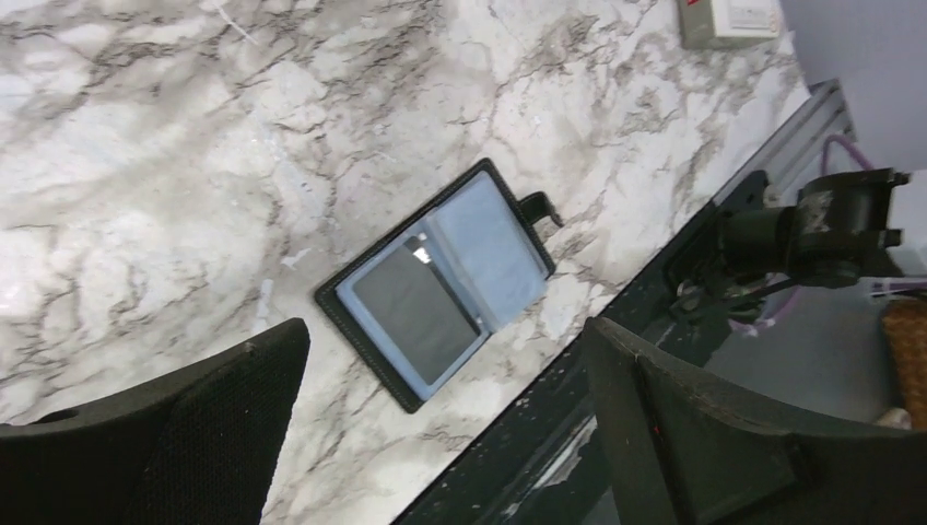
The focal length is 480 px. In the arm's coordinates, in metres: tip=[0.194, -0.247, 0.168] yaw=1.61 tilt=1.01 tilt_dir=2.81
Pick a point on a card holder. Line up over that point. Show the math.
Card holder: pixel (445, 279)
Where the gripper would land: (325, 307)
Error right in the picture ~ 0.078 m
Error up in the picture ~ 0.017 m
Picture right, in the arm's axes = (cos(yaw), sin(yaw)) = (cos(1.61), sin(1.61)) = (-0.039, 0.999)
Picture up, in the arm's axes = (-sin(yaw), cos(yaw)) = (-0.999, -0.039)
Move = error right * picture right + error up * picture up = 0.078 * (-0.039, 0.999) + 0.017 * (-0.999, -0.039) = (-0.020, 0.077) m
Target = tip + move = (0.194, -0.247) + (-0.020, 0.077) = (0.174, -0.170) m
Length of the move = sqrt((-0.020)**2 + 0.077**2) = 0.080 m
Lined up before the move (within 0.02 m)? 0.080 >= 0.02, so no
